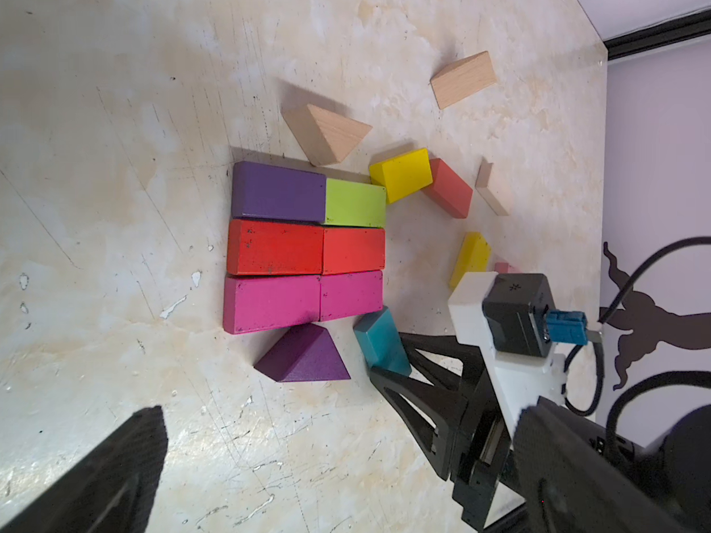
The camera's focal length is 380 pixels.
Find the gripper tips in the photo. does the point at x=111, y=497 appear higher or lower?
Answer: Lower.
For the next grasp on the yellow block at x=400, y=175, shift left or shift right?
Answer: Right.
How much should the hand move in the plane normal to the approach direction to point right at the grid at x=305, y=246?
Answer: Left by 1.8 centimetres / down by 3.8 centimetres.
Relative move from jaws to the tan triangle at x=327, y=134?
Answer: Left by 0.4 centimetres / up by 2.3 centimetres / forward by 17.2 centimetres.
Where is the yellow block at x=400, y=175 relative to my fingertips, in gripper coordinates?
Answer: Right by 5.3 centimetres / down by 2.2 centimetres / forward by 22.5 centimetres.
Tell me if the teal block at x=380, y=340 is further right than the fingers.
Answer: Yes.
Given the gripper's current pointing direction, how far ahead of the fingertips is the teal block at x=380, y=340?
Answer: 15.5 centimetres.
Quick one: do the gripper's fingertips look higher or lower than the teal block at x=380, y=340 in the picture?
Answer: Lower.
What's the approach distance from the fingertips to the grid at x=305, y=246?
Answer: 14.8 centimetres.
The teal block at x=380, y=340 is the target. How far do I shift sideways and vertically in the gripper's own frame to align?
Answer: Right by 3.5 centimetres / down by 12.0 centimetres.
